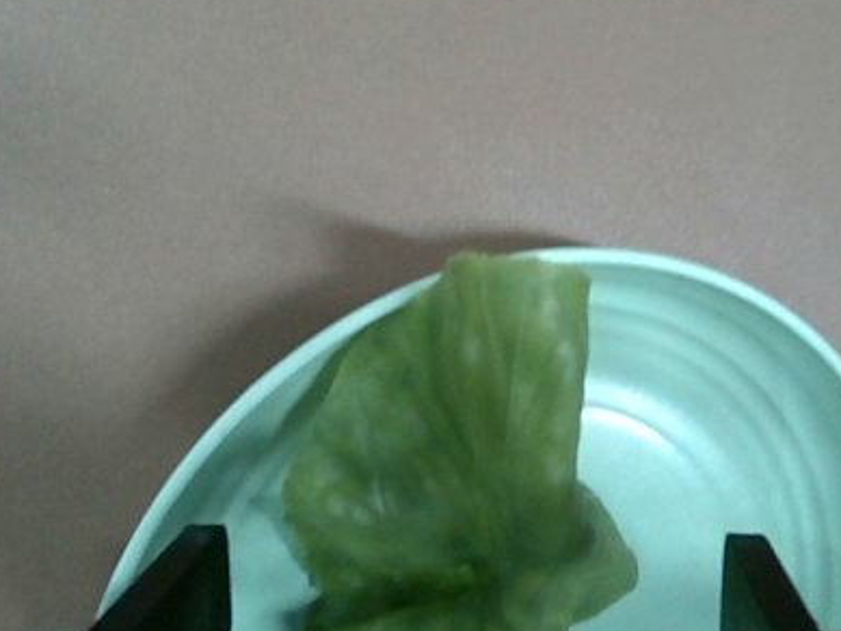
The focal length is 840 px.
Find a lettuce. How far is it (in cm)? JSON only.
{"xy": [457, 508], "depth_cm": 16.2}
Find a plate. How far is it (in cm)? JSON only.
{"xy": [781, 420], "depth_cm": 20.8}
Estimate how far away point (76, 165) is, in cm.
16.3
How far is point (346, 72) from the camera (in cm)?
17.9
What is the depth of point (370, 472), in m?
0.16
